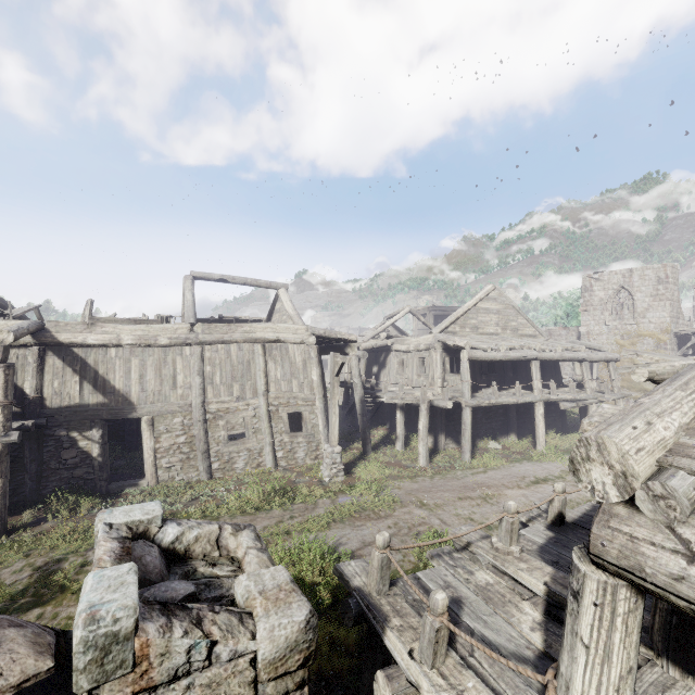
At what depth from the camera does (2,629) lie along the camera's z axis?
7.50 ft

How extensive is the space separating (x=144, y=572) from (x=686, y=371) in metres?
4.81

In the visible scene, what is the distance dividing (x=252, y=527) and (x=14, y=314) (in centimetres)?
1571

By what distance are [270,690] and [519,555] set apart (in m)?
4.32

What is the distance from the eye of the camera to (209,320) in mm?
20281

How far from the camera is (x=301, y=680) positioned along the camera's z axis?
2508 mm

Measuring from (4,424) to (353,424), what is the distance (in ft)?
55.9

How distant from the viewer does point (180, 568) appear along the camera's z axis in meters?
3.01

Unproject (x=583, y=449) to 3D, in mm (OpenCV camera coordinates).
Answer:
(1620, 696, 2383)

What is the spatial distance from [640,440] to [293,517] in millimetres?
9391

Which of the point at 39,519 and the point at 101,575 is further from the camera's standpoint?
the point at 39,519

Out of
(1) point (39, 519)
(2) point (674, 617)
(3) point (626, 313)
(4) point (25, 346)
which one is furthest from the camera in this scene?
(3) point (626, 313)

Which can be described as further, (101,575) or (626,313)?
(626,313)

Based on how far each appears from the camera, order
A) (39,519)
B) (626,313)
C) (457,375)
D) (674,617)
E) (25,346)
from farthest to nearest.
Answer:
1. (626,313)
2. (457,375)
3. (25,346)
4. (39,519)
5. (674,617)

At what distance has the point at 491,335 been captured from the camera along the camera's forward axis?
2030cm

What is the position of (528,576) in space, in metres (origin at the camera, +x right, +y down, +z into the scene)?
(2.47, 3.12, 4.74)

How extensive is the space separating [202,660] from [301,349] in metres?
13.1

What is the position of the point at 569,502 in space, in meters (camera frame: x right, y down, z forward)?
(7.22, 5.03, 11.30)

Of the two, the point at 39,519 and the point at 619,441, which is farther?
the point at 39,519

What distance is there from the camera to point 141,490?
39.1 feet

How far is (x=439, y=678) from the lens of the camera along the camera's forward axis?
3336 millimetres

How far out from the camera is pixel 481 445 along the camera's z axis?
18.5 metres

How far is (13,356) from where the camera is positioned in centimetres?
1089
